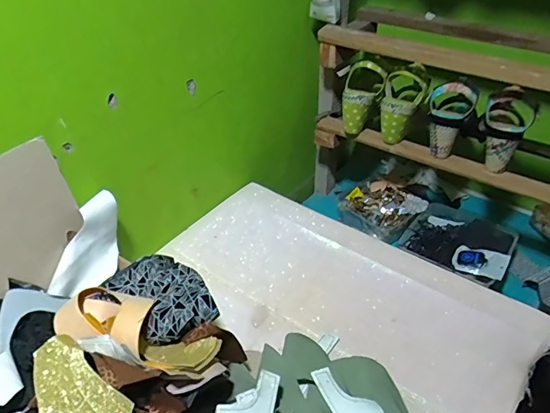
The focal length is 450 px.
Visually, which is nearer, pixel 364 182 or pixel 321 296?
pixel 321 296

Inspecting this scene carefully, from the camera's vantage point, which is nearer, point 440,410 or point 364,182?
point 440,410

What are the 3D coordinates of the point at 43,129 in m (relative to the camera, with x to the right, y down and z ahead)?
(-0.291, -0.096, 0.565)

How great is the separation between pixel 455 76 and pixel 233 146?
0.43 metres

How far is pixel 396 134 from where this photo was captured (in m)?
0.87

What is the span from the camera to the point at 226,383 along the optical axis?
1.906 ft

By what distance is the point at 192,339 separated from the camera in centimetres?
54.5

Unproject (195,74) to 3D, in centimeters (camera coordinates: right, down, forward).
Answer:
(-13.1, -21.9, 74.7)

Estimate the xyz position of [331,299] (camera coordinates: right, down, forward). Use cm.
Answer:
(9.1, 15.0, 72.9)

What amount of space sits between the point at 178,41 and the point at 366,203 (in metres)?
0.54

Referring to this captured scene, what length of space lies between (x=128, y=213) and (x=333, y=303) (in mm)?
361

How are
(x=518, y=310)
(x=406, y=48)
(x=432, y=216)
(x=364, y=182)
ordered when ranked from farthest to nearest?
(x=364, y=182) > (x=432, y=216) > (x=406, y=48) > (x=518, y=310)

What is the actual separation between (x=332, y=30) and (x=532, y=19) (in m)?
0.37

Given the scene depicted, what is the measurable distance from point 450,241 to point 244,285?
0.46 m

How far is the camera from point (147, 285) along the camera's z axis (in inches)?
23.10

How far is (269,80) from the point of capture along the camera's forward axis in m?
0.95

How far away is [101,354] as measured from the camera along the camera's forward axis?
0.48 m

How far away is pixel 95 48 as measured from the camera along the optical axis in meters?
0.59

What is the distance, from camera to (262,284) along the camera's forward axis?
76.5 centimetres

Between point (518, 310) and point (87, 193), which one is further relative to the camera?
point (518, 310)

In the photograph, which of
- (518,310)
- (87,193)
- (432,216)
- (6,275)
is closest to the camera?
(6,275)

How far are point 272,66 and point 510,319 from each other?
63.6 centimetres

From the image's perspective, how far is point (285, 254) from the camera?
0.81 m
